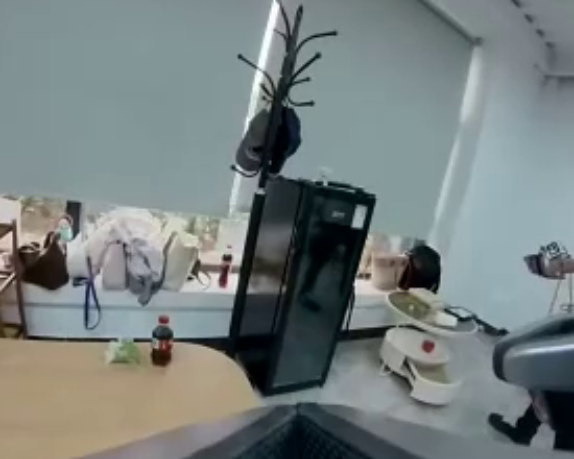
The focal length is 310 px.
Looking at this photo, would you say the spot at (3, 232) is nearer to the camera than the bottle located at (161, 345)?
no
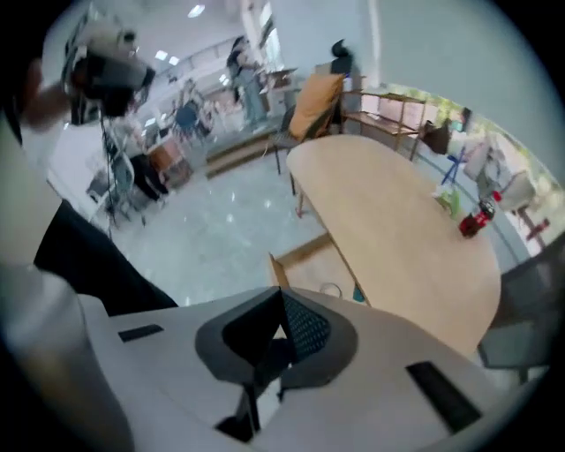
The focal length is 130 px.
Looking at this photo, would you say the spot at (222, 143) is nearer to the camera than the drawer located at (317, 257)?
no
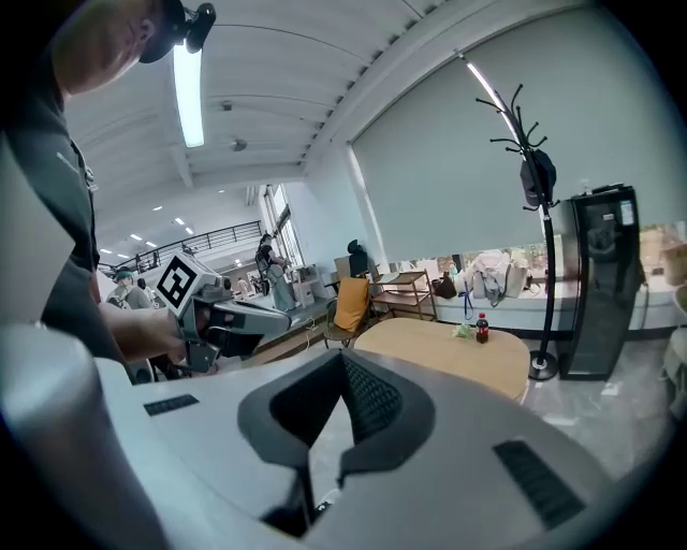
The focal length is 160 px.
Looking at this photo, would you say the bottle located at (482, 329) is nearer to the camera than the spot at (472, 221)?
yes
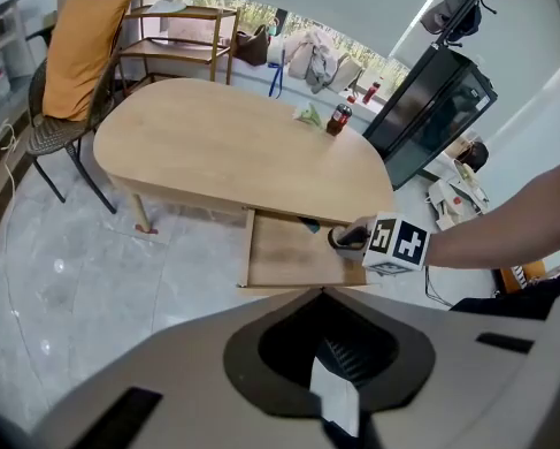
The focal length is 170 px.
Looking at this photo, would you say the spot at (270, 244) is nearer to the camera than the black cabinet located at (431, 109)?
yes
